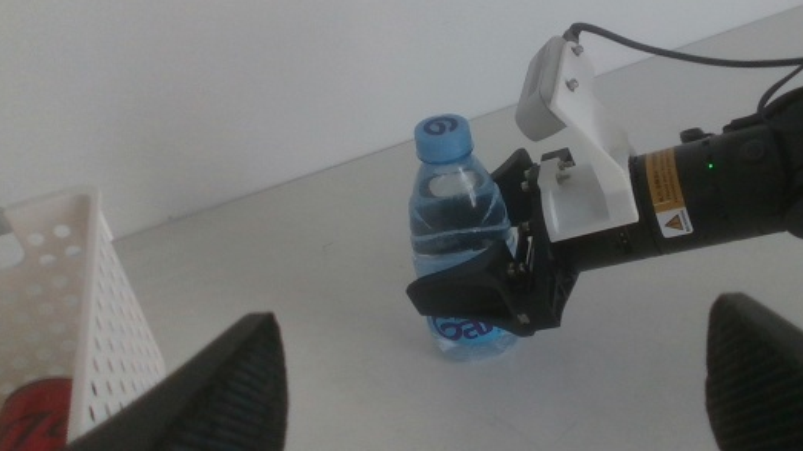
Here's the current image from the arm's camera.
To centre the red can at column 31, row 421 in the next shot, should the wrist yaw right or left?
Left

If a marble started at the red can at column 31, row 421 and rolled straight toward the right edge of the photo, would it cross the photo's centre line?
Yes

